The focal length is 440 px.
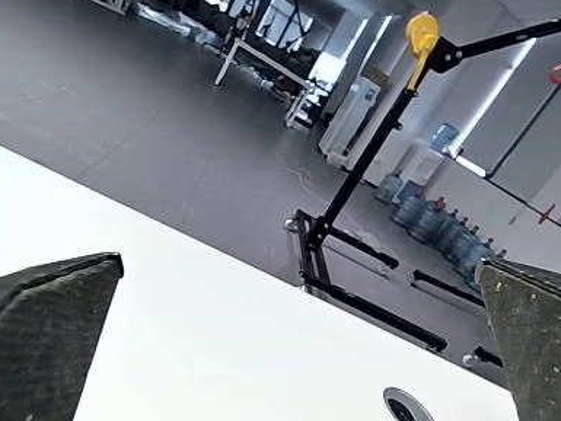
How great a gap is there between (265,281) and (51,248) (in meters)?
0.204

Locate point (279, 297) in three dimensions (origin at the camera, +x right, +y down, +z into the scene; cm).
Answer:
(-0.1, 9.0, 45.1)

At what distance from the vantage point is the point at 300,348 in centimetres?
39.2

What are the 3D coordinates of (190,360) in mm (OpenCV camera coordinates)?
(-63, 105, 310)

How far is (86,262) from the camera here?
89 mm

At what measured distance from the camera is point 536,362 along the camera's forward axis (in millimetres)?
71

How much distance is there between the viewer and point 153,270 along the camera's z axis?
38.1 cm

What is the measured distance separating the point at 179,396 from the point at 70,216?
7.59 inches

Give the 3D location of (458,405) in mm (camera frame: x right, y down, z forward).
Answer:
(188, 207, 448)

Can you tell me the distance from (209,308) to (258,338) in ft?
0.162

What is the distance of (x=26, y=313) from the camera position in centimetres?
6.9

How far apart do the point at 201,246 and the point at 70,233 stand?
12.7 cm

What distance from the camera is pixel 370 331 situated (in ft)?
1.614

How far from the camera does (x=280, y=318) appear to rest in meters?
0.419

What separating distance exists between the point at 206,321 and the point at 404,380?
217mm

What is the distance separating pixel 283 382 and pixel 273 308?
98 mm

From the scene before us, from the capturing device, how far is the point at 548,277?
0.076m

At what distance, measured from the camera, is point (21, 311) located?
0.068 m
